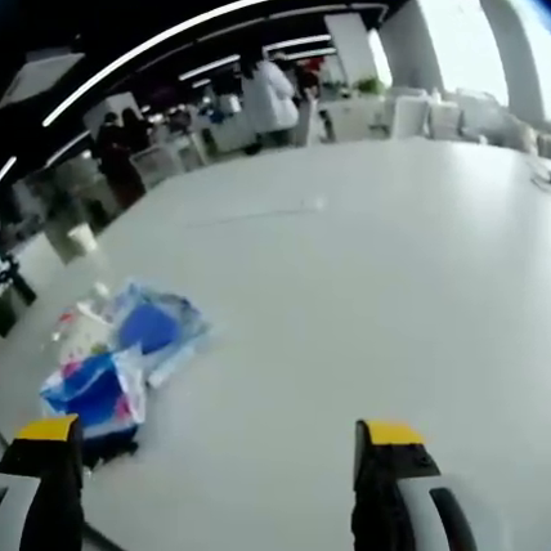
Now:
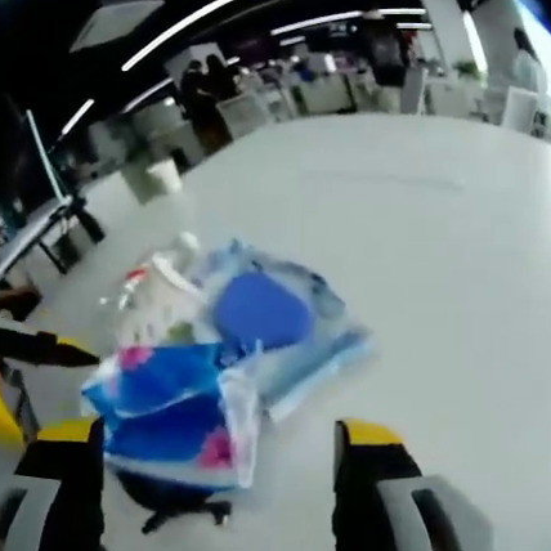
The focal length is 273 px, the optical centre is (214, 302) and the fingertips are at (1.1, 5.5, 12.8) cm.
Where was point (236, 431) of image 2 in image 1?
[128, 388]
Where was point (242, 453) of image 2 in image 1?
[133, 401]
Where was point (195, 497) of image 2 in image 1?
[114, 441]
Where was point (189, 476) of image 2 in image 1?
[109, 428]
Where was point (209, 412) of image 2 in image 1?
[114, 384]
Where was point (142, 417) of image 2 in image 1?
[76, 397]
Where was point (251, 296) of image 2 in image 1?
[143, 320]
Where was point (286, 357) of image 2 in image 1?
[163, 351]
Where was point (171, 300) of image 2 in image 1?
[90, 329]
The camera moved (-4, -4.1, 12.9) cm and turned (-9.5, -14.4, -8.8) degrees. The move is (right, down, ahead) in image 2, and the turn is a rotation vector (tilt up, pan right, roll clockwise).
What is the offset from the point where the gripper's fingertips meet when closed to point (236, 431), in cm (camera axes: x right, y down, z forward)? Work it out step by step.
Match in image 1: (128, 388)
Lens distortion: significant, but it mostly cancels in the depth
Corrected for the turn = (128, 388) rotated by (9.5, 14.4, 8.8) degrees = (193, 330)
Disparity in y = 330 - 431 = -101 px
Pixels from centre = 330 - 302 = 28 px
Depth = (focal length * move down - pixels from centre * move ahead) / disparity = (273 * (-4.1) - 28 * 12.9) / (-101) = (-1119.3 - 361.2) / (-101) = -1480.5 / (-101) = 14.7 cm
Right of the camera: about 1.3 cm
Down from the camera: about 7.6 cm
Offset = (right, down, depth) - fingertips = (1.3, 7.6, 14.7) - (1.1, 5.5, 12.8) = (0.2, 2.1, 1.9) cm
Between the fingers? no
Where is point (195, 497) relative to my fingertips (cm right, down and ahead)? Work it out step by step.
Match in image 1: (114, 441)
Lens distortion: too large to triangulate
Estimated depth: about 14.5 cm
Right of the camera: about -1.3 cm
Down from the camera: about 12.8 cm
Offset = (right, down, depth) - fingertips = (-1.3, 12.8, 14.5) - (1.1, 5.5, 12.8) = (-2.4, 7.3, 1.7) cm
Between the fingers? no
